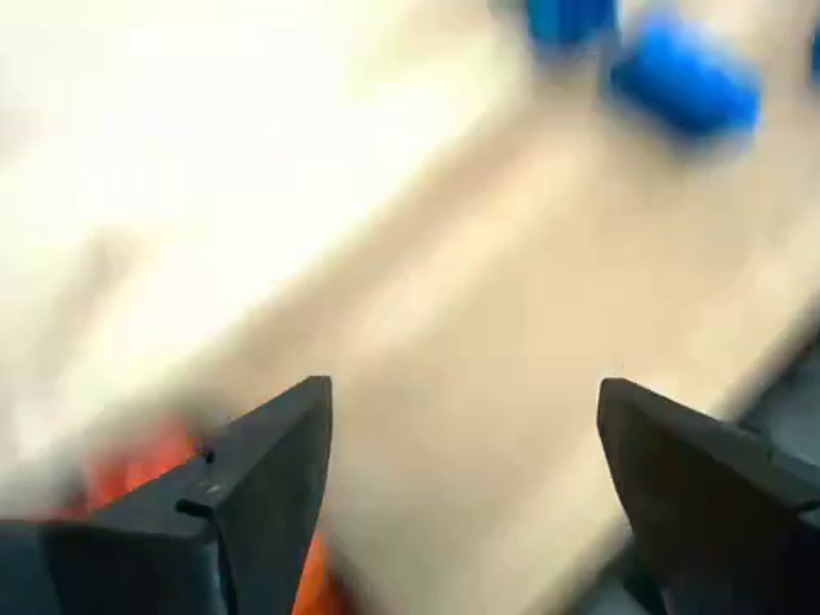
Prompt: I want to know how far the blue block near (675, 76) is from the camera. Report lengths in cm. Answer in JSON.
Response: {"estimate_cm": 23.0}

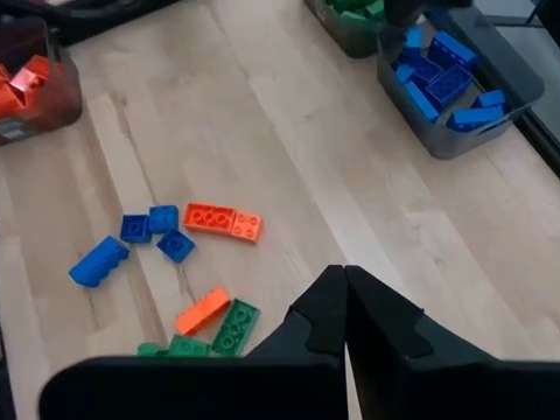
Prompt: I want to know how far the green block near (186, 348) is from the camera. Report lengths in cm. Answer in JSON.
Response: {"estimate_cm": 42.5}

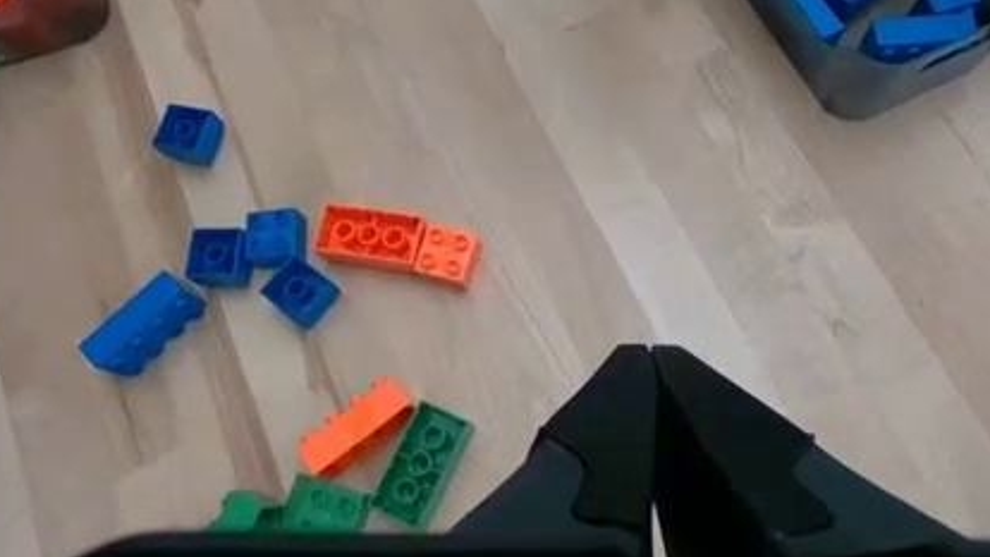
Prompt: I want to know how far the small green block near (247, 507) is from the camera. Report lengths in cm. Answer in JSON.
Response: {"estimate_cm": 41.6}

